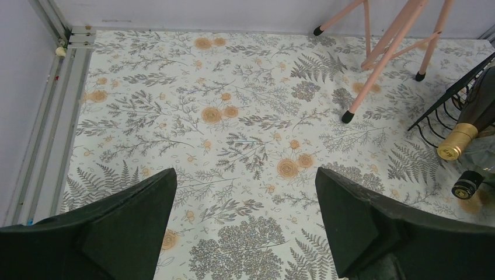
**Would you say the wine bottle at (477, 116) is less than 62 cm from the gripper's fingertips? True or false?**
True

